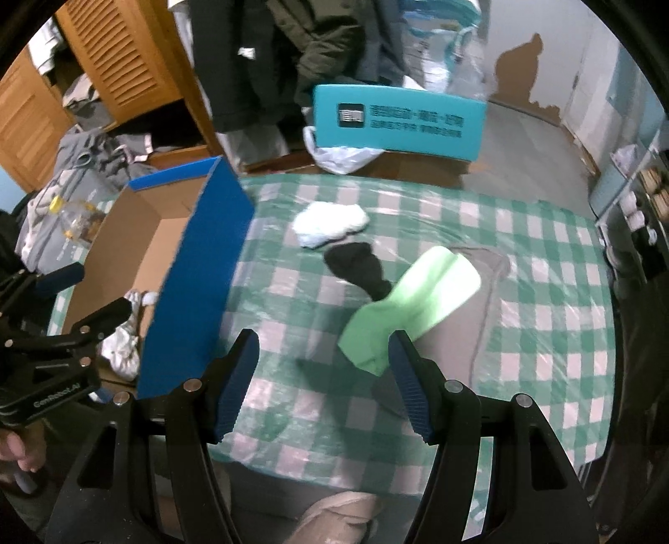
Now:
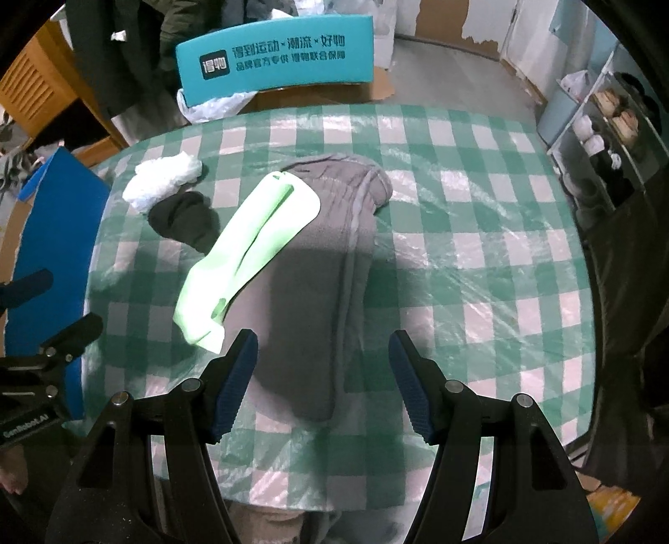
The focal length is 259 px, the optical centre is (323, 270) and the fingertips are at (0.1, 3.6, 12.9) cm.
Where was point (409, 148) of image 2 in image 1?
[514, 237]
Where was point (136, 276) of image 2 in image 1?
[296, 302]
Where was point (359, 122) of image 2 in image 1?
[484, 210]
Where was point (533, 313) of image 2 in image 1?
[576, 363]
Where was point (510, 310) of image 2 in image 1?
[563, 360]
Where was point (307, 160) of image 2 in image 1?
[469, 246]
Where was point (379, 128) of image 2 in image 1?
[497, 218]
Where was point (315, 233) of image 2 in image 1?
[473, 300]
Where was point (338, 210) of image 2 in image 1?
[485, 286]
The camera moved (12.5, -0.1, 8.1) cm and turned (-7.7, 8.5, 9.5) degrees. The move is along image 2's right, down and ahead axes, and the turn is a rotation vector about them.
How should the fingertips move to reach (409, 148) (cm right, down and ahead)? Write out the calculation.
Match in image 1: (514, 237)
Lens distortion: too large to triangulate
Depth by eye ≈ 24.3 cm
Right of the camera ≈ 9.2 cm
Down from the camera ≈ -13.0 cm
From the fingertips = (right, down, depth) - fingertips = (9.2, -13.0, 24.3) - (0.1, 3.6, 12.9) = (9.1, -16.6, 11.4) cm
Is that point where the fingertips would close? no
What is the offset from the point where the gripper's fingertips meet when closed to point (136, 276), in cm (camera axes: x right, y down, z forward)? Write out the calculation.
Match in image 1: (296, 302)
Lens distortion: too large to triangulate
Depth by eye ≈ 22.2 cm
Right of the camera ≈ -19.9 cm
Down from the camera ≈ 0.6 cm
From the fingertips = (right, down, depth) - fingertips = (-19.9, 0.6, 22.2) - (0.1, 3.6, 12.9) = (-20.0, -3.0, 9.3) cm
Is that point where the fingertips would close? no
